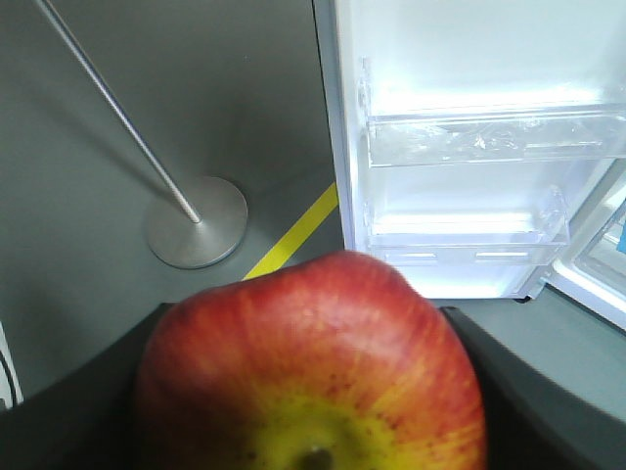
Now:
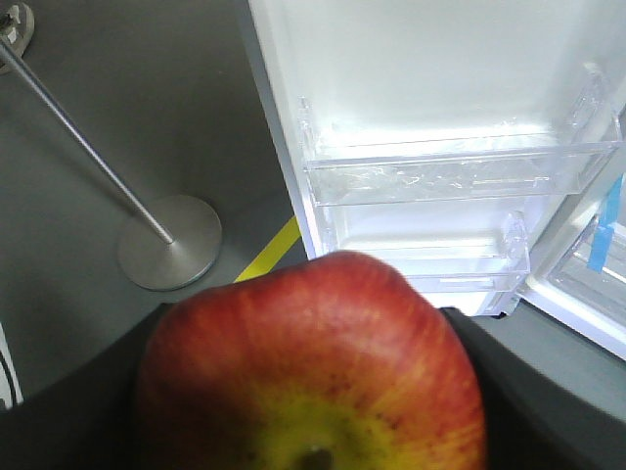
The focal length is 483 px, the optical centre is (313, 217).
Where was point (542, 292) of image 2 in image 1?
[568, 276]
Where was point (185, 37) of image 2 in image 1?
[211, 24]
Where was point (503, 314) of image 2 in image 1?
[528, 298]
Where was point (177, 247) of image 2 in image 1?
[204, 226]
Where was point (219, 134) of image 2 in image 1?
[245, 118]
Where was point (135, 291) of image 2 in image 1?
[163, 268]
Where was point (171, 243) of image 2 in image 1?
[199, 222]
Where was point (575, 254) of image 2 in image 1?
[605, 235]
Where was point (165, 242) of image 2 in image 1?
[193, 221]
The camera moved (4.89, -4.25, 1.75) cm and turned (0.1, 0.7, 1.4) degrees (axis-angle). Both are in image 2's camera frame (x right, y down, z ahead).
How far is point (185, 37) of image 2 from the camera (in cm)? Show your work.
In image 1: (211, 24)
Lens distortion: small
Corrected for the turn = (211, 24) rotated by (-0.1, -0.7, -1.4) degrees = (200, 27)
Disparity in x = 200 - 185 = 15 px
Pixels from centre = 200 - 313 = -113 px
Depth = (focal length · move right - pixels from centre · move ahead) / disparity = (483 · 4.89 - (-113) · 1.75) / 15 = (2361.87 - (-197.75)) / 15 = 2559.62 / 15 = 170.6 cm
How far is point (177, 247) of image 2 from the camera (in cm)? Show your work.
In image 1: (204, 226)
Lens distortion: small
Corrected for the turn = (204, 226) rotated by (-0.1, -0.7, -1.4) degrees = (198, 230)
Disparity in x = 198 - 177 = 21 px
Pixels from centre = 198 - 313 = -115 px
Depth = (focal length · move right - pixels from centre · move ahead) / disparity = (483 · 4.89 - (-115) · 1.75) / 21 = (2361.87 - (-201.25)) / 21 = 2563.12 / 21 = 122.1 cm
